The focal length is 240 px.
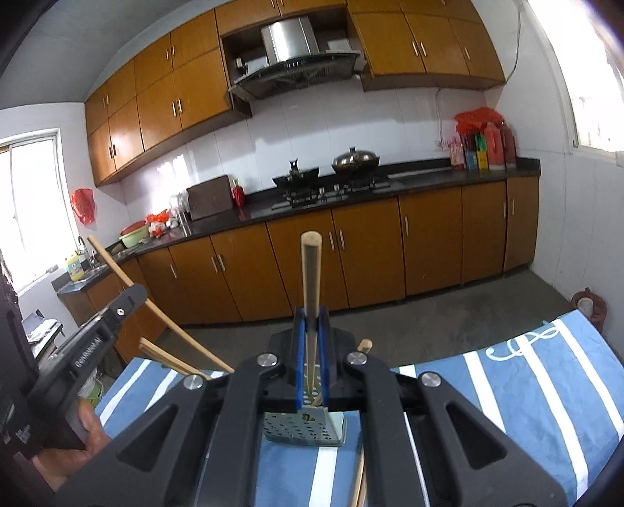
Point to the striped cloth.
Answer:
(527, 394)

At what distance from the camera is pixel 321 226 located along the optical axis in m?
1.330

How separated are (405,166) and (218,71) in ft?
5.029

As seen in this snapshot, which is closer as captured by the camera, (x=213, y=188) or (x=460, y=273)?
(x=460, y=273)

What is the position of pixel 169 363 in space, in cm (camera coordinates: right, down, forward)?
(-14.7, 11.3, 19.7)

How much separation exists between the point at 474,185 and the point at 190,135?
2.004m

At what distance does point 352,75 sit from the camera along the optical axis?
1401mm

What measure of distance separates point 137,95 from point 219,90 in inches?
31.75

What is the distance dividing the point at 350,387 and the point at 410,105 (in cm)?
199.7

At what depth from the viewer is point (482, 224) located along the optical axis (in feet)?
4.040

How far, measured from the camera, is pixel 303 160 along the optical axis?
1721 mm

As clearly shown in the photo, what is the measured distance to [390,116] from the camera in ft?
5.027

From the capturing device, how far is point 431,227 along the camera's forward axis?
1.276m

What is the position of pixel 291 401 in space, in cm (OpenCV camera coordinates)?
(-0.6, 4.3, 6.1)

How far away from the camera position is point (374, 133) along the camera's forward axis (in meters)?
1.600

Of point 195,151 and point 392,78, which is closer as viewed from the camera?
point 392,78

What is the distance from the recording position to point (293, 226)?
4.401 feet
